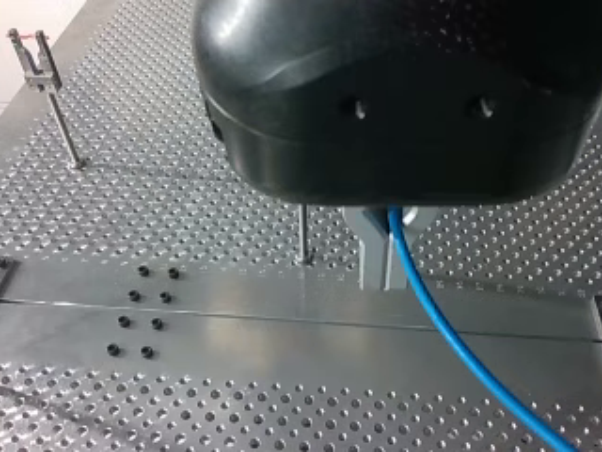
Query: Along the viewing direction, how far away is the spot at pixel (10, 108)?
(A) 49.4 cm
(B) 78.0 cm
Result: (B)
Query: From this vantage point, how far off is the spot at pixel (341, 379)?
(A) 25.7 cm
(B) 49.6 cm
Result: (B)
Query: Between the spot at pixel (499, 424) and the spot at pixel (49, 296), which is nearer the lens?
(A) the spot at pixel (49, 296)
(B) the spot at pixel (499, 424)
Result: (B)
